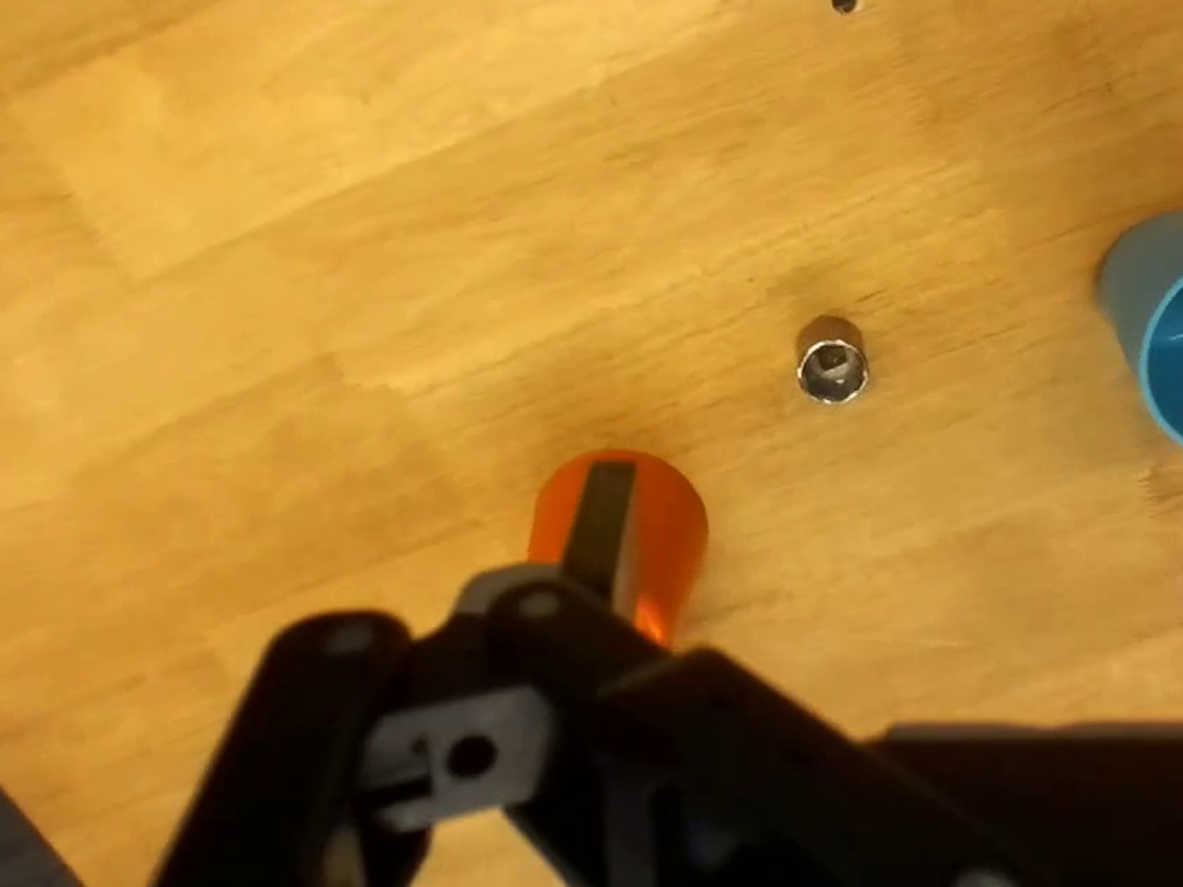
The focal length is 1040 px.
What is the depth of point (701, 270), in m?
0.41
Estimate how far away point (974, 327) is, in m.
0.42
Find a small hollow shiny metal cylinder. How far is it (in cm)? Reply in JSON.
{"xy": [831, 351], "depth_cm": 41.2}
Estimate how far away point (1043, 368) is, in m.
0.42
